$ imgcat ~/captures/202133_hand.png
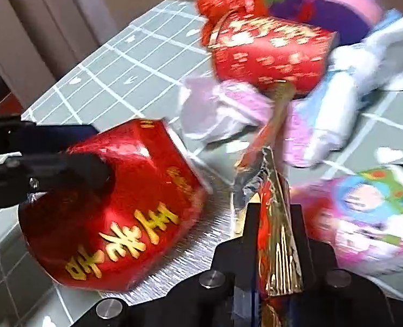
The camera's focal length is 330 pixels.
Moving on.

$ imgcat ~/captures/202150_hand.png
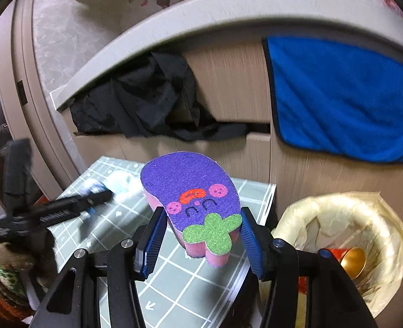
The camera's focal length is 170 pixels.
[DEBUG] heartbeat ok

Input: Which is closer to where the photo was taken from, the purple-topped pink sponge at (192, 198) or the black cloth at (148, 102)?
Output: purple-topped pink sponge
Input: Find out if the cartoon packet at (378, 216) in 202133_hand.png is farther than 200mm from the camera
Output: no
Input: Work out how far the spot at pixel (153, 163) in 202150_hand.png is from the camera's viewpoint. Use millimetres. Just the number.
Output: 152
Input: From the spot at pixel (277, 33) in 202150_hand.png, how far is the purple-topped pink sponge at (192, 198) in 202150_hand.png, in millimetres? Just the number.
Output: 229
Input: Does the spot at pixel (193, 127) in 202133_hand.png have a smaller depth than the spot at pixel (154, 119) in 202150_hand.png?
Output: yes
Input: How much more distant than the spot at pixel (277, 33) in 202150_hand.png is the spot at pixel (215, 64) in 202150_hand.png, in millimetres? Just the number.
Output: 71
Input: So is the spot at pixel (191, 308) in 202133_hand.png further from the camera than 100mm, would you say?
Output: no
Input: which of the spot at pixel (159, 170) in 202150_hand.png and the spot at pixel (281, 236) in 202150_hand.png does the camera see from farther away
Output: spot at pixel (281, 236) in 202150_hand.png
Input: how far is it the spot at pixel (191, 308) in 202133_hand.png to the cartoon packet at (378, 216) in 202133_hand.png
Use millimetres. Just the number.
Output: 107
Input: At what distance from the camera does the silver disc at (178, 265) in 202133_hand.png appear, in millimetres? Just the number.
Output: 195
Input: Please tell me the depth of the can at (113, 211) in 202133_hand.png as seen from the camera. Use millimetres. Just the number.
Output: 164
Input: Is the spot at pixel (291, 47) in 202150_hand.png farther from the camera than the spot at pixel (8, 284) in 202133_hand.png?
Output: no
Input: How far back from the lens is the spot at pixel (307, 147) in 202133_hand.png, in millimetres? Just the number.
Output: 204
